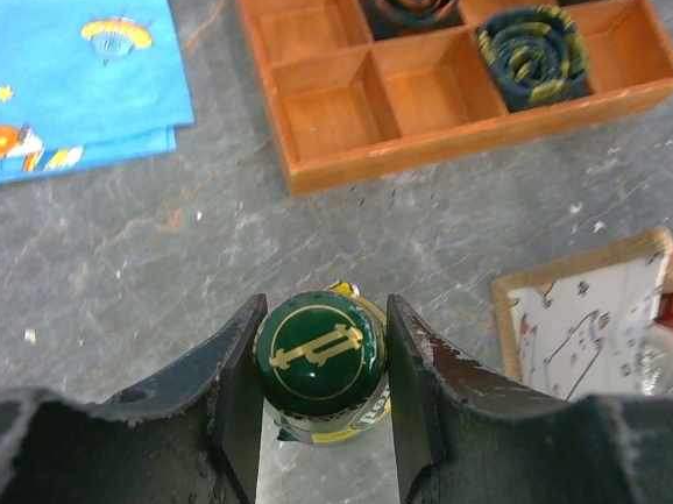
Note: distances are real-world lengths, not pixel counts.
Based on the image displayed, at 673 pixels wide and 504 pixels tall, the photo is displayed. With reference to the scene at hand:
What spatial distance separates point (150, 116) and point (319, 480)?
303 millimetres

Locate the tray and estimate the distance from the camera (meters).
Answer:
(339, 170), 0.336 meters

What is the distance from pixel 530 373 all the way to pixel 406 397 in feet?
0.924

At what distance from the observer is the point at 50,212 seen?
1.116 ft

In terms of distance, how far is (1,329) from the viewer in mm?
317

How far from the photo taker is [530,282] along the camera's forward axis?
0.326 m

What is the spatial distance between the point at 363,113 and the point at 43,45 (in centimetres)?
26.7

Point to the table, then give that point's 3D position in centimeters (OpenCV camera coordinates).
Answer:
(189, 257), at (-11.1, 0.4, 34.3)

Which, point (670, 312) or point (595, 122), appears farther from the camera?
point (595, 122)

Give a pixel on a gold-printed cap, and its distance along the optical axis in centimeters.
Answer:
[319,356], 11.0 centimeters

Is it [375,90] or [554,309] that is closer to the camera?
[554,309]

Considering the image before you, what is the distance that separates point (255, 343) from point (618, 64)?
466 mm

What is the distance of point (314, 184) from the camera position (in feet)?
1.157

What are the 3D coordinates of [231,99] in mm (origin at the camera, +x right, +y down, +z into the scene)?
(-89, -128, 379)

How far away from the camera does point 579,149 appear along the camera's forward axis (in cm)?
40.2

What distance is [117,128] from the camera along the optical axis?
35.7 cm

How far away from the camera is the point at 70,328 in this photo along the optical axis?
32.2cm

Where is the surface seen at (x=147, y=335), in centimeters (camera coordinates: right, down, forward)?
(-13.6, 6.0, 32.6)

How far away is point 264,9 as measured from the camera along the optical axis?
0.388 metres

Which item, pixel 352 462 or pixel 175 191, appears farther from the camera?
pixel 175 191
